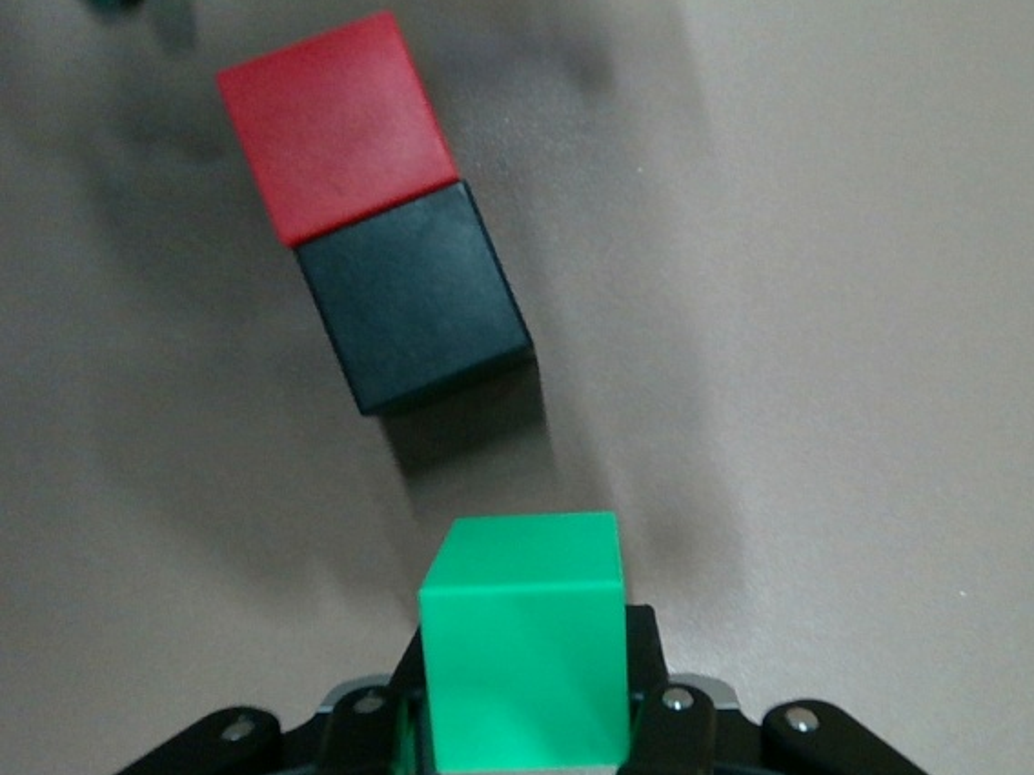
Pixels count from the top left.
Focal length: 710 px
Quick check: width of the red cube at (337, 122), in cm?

3.2

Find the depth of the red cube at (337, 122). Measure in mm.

118

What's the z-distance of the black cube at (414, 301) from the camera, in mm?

119

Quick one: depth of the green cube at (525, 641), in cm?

11.4

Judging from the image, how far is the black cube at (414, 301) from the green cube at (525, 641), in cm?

5.9

